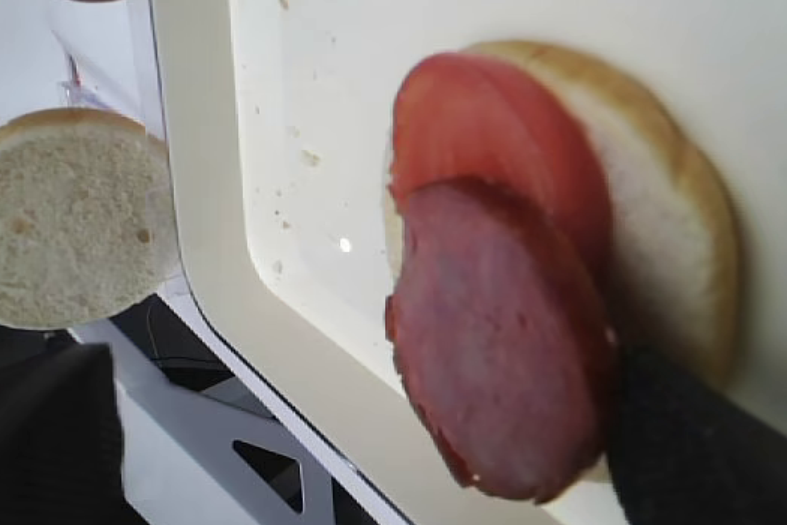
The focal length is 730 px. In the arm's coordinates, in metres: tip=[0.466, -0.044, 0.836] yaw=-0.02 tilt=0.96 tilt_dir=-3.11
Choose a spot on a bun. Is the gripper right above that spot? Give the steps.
Bun: pixel (670, 224)
Going straight down, the gripper lands at: (474, 350)
Gap right in the picture ≈ 0.018 m
Gap up in the picture ≈ 0.026 m
Picture right, in the arm's axes = (cos(yaw), sin(yaw)) = (cos(-0.02), sin(-0.02)) = (1.000, -0.020)
Picture up, in the arm's axes = (-sin(yaw), cos(yaw)) = (0.020, 1.000)
Move = gap right × picture right + gap up × picture up = 0.018 × (1.000, -0.020) + 0.026 × (0.020, 1.000) = (0.019, 0.026) m
New position = tip + move = (0.466, -0.044) + (0.019, 0.026) = (0.485, -0.018) m
Distance to move = √(0.019² + 0.026²) = 0.032 m
Lined up (within 0.02 m)? 0.032 ≥ 0.02, so no
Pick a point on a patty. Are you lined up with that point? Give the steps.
Patty: pixel (504, 341)
Going straight down, the gripper lands at: (474, 350)
Gap right in the picture ≈ 0.007 m
Gap up in the picture ≈ 0.006 m
Picture right, in the arm's axes = (cos(yaw), sin(yaw)) = (cos(-0.02), sin(-0.02)) = (1.000, -0.020)
Picture up, in the arm's axes = (-sin(yaw), cos(yaw)) = (0.020, 1.000)
Move = gap right × picture right + gap up × picture up = 0.007 × (1.000, -0.020) + 0.006 × (0.020, 1.000) = (0.007, 0.006) m
New position = tip + move = (0.466, -0.044) + (0.007, 0.006) = (0.473, -0.038) m
Distance to move = √(0.007² + 0.006²) = 0.009 m
Lined up (within 0.02 m)? 0.009 < 0.02, so yes
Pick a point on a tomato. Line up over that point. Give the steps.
Tomato: pixel (483, 138)
Going straight down, the gripper lands at: (474, 350)
Gap right in the picture ≈ -0.015 m
Gap up in the picture ≈ 0.034 m
Picture right, in the arm's axes = (cos(yaw), sin(yaw)) = (cos(-0.02), sin(-0.02)) = (1.000, -0.020)
Picture up, in the arm's axes = (-sin(yaw), cos(yaw)) = (0.020, 1.000)
Move = gap right × picture right + gap up × picture up = -0.015 × (1.000, -0.020) + 0.034 × (0.020, 1.000) = (-0.014, 0.034) m
New position = tip + move = (0.466, -0.044) + (-0.014, 0.034) = (0.452, -0.010) m
Distance to move = √((-0.014)² + 0.034²) = 0.037 m
Lined up to begin with (within 0.02 m)? 0.037 ≥ 0.02, so no
